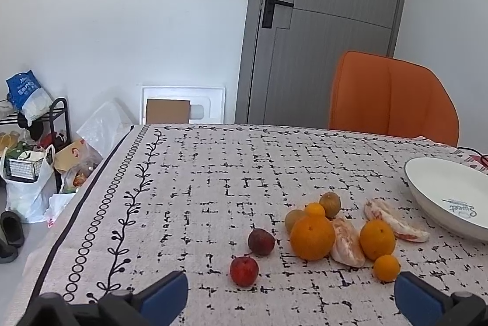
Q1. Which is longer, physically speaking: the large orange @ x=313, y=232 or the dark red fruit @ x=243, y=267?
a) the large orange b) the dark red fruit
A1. a) the large orange

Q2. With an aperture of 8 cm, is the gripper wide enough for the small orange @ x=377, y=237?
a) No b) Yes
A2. b) Yes

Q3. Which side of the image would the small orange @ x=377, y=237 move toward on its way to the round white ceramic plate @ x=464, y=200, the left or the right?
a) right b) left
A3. a) right

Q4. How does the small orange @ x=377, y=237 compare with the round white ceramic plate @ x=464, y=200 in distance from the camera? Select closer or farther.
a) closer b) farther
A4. a) closer

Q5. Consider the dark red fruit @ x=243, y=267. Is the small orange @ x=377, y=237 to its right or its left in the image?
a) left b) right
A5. b) right

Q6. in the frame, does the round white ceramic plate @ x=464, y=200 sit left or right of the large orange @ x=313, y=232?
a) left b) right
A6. b) right

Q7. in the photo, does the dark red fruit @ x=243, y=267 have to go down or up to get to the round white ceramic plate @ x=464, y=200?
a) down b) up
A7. b) up

